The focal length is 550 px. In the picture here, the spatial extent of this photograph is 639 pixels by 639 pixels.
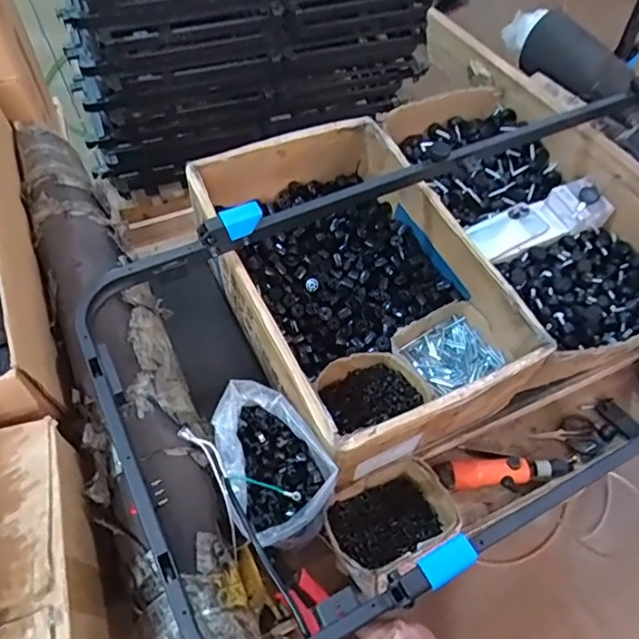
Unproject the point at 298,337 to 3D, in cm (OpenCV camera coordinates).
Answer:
(-3.4, 2.8, 86.6)

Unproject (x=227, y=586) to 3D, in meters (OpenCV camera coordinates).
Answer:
(-0.094, 0.274, 0.563)

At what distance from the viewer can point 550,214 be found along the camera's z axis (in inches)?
40.12

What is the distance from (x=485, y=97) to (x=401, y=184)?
0.33m

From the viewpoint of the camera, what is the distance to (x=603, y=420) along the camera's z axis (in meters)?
0.91

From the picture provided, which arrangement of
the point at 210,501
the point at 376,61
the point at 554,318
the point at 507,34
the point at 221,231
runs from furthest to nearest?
the point at 376,61 > the point at 507,34 > the point at 554,318 > the point at 221,231 > the point at 210,501

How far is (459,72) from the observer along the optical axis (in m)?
1.24

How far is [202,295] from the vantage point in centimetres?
117.9

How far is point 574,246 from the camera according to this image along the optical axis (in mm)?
993

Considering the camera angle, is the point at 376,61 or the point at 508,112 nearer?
the point at 508,112

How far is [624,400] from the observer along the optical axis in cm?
94.2

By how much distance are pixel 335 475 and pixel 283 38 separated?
138.7 centimetres

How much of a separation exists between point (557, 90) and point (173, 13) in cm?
97.7

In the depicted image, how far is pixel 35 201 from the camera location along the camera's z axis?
800mm

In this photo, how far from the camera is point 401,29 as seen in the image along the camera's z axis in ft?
6.49

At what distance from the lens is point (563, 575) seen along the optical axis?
1.35m

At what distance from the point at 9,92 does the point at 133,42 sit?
2.380ft

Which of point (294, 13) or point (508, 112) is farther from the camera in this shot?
point (294, 13)

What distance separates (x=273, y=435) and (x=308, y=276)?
330 mm

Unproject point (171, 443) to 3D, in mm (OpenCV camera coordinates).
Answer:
(-170, 142, 628)

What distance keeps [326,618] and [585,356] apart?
516 millimetres

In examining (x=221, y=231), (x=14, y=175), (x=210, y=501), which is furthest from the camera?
(x=14, y=175)

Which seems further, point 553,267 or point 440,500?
point 553,267
